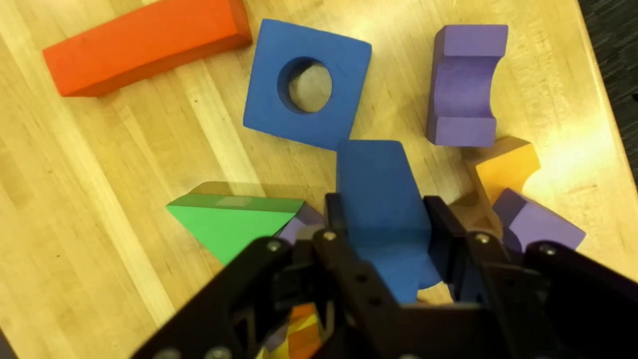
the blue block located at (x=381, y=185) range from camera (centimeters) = 17
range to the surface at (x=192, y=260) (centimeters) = 33
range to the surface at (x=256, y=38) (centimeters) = 28
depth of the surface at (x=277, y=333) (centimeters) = 28
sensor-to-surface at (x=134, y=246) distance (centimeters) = 34
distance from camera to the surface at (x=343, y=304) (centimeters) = 9
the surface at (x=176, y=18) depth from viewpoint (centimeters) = 25
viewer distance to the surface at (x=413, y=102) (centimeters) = 27
